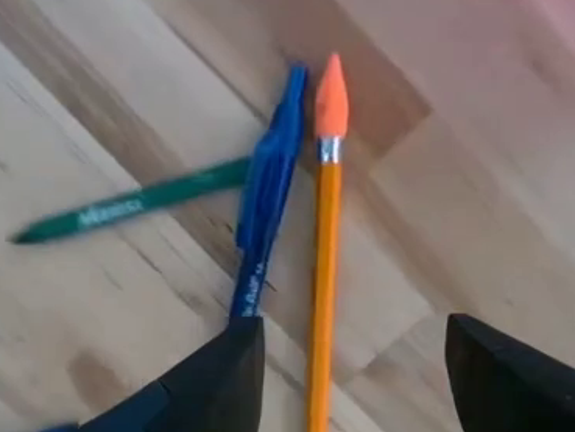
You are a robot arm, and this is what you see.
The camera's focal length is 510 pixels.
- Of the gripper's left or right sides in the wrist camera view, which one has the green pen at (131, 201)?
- left
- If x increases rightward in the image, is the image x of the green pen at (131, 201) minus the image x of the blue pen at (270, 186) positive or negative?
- negative
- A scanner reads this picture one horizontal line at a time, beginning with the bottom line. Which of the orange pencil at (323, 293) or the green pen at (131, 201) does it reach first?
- the orange pencil
